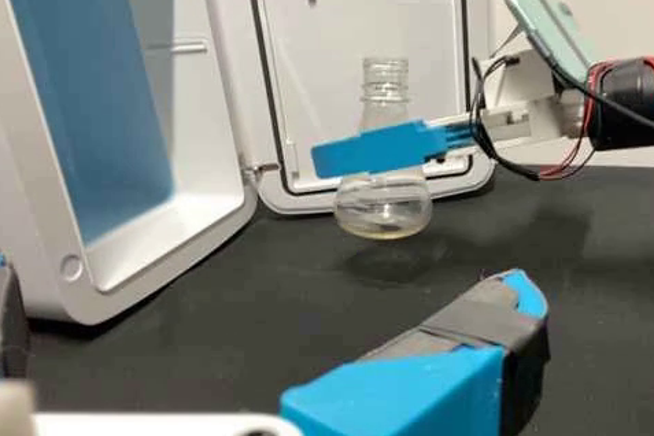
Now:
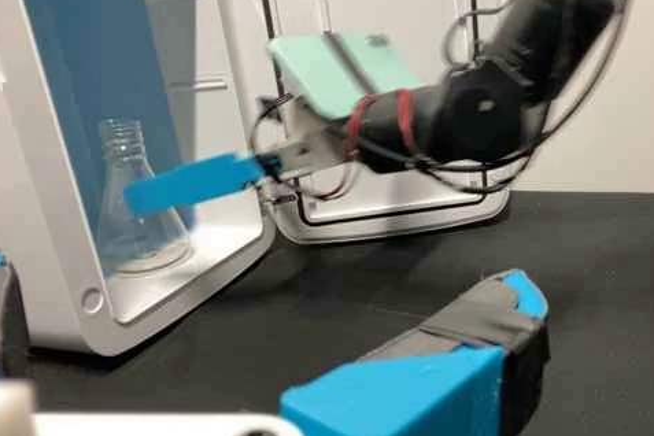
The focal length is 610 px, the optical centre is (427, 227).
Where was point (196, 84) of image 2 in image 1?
[174, 46]
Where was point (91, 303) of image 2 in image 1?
[70, 270]
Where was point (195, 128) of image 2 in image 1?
[173, 93]
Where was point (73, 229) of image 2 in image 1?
[50, 194]
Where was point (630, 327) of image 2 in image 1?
[618, 297]
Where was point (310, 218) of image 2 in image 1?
[293, 188]
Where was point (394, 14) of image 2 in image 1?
out of view
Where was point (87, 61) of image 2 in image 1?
[58, 19]
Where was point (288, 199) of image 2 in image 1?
[271, 168]
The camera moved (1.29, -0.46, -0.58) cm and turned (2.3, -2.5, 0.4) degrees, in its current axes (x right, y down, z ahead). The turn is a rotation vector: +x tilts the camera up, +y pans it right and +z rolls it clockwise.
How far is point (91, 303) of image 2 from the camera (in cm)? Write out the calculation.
In image 1: (70, 270)
Lens distortion: too large to triangulate
Estimated depth ≈ 46.1 cm
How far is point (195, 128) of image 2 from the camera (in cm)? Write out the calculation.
In image 1: (173, 93)
Lens distortion: small
Corrected for the turn = (173, 93) rotated by (-2.3, 2.5, -0.4) degrees = (205, 122)
Disparity in x = 205 - 195 = 10 px
Pixels from centre = 205 - 427 = -222 px
Depth = (focal length * move right - pixels from centre * move ahead) / disparity = (610 * 1.29 - (-222) * (-0.58)) / 10 = (786.9 - 128.76) / 10 = 658.14 / 10 = 65.8 cm
